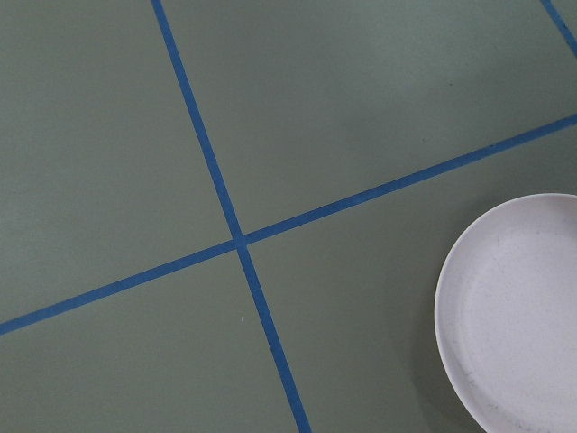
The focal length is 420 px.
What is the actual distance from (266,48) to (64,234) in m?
0.28

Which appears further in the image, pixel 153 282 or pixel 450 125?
pixel 450 125

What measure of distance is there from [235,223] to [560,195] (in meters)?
0.29

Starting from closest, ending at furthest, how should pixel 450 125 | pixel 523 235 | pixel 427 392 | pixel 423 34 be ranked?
pixel 427 392
pixel 523 235
pixel 450 125
pixel 423 34

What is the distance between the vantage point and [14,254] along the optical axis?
39.4cm

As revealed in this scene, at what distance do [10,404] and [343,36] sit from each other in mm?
472

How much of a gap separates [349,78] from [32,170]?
33.2cm

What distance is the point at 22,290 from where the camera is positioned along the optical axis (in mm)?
386

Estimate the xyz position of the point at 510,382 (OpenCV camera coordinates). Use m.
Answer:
(0.185, 0.137, 0.349)

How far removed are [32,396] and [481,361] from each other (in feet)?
1.27

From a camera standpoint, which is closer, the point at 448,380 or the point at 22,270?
the point at 448,380

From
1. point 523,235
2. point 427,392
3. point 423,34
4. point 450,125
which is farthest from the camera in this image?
point 423,34

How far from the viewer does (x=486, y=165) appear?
406mm

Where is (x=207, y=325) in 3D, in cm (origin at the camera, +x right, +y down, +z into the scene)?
(-7.2, 9.5, 37.4)

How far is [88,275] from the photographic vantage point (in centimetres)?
38.8

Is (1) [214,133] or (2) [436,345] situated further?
(1) [214,133]

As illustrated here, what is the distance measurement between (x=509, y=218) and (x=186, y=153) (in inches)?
12.17

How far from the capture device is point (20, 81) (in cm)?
44.0

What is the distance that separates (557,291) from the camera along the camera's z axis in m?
0.37

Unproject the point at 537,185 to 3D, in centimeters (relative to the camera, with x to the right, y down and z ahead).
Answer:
(23.8, -3.2, 40.0)

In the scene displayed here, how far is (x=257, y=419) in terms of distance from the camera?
35.2 centimetres

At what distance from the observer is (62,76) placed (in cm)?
44.0

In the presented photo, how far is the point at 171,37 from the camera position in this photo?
449 millimetres
